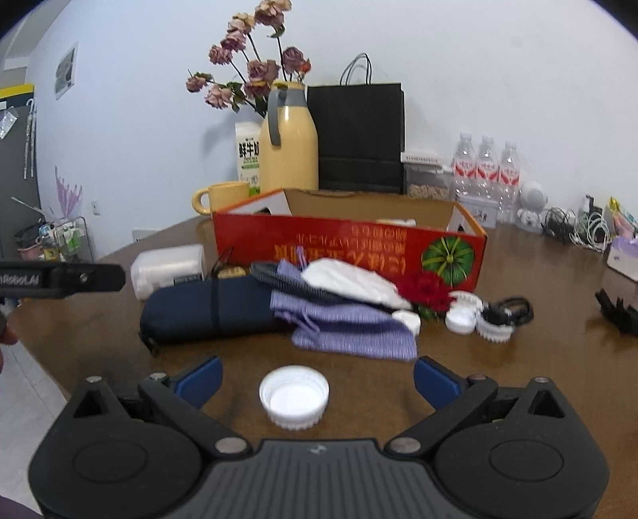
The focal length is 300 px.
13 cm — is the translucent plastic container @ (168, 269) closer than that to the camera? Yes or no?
No
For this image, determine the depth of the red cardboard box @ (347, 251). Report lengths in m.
0.322 m
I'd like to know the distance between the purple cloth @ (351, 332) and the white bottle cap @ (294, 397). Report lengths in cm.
8.2 cm
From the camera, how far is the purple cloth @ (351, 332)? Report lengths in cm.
23.2 cm
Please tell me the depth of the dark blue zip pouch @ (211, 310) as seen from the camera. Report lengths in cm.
22.7 cm
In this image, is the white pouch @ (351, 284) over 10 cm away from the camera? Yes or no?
Yes
